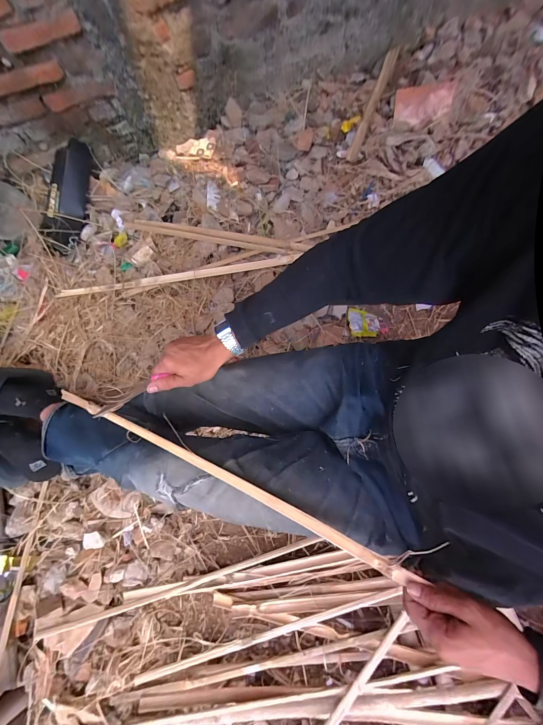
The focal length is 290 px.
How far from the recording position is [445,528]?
1.255 ft

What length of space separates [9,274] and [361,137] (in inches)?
49.86

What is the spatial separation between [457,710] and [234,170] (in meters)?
1.483

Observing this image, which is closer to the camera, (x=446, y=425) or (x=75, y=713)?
(x=446, y=425)

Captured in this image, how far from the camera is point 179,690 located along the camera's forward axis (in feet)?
1.978

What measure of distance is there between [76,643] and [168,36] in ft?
5.414

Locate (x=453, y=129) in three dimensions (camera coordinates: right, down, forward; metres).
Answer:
(0.647, -0.829, 1.027)

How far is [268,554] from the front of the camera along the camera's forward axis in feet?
2.216

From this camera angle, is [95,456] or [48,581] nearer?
[95,456]

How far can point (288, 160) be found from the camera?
3.207ft

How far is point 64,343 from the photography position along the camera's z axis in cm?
83.9

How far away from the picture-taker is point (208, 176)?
3.342 ft

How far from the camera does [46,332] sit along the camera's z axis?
824 millimetres

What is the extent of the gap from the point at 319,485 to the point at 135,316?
721 mm

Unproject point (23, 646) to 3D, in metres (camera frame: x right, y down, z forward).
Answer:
(-0.535, 0.611, 0.622)

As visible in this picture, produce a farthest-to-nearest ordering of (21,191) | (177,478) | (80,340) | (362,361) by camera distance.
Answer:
(21,191)
(80,340)
(362,361)
(177,478)

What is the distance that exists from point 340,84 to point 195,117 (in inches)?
23.18

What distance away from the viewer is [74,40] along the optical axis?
0.829 metres

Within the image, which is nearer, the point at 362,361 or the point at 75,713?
the point at 362,361

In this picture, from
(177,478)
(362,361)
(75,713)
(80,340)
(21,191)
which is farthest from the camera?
(21,191)

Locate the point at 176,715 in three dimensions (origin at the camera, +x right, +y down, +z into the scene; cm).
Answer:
(-19.0, 70.6, 57.7)

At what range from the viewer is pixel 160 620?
26.21 inches

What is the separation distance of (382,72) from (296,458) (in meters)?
1.460
